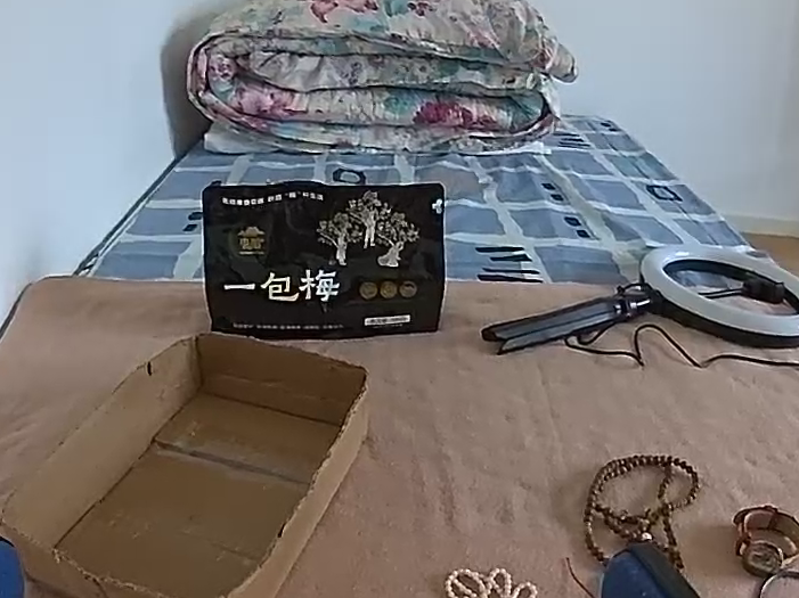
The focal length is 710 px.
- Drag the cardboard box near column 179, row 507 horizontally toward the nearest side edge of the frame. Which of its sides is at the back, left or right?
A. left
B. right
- B. right
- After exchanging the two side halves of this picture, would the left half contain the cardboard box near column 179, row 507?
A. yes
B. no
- B. no
